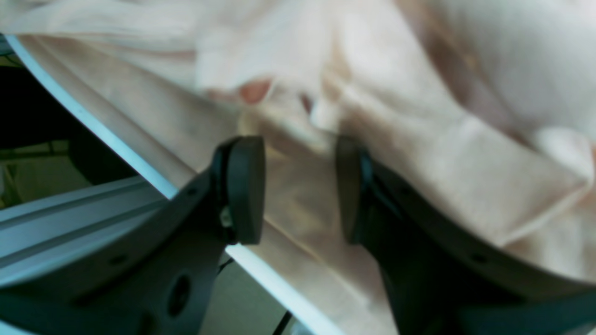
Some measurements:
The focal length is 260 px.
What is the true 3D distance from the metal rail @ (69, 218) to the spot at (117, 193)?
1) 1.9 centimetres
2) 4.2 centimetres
2
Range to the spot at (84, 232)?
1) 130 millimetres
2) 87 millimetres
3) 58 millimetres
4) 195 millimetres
4
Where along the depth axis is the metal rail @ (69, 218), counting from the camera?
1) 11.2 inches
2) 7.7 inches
2
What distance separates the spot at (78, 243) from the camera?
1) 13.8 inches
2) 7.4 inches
2
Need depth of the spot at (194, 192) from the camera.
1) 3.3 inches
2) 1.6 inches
1
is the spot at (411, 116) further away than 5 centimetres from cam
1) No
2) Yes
2
